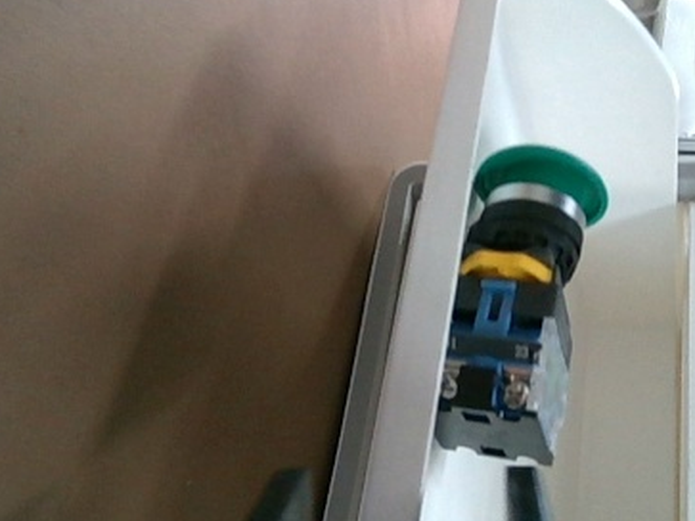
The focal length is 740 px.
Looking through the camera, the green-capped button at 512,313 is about 17.5 centimeters away.
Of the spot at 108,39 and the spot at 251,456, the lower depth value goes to the spot at 108,39.
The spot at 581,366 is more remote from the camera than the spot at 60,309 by 14.9 centimeters.
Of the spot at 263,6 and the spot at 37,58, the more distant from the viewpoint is the spot at 263,6.
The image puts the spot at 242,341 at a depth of 25.6 centimeters.
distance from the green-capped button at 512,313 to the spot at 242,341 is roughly 11.1 centimeters
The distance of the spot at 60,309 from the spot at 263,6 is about 12.7 centimeters.
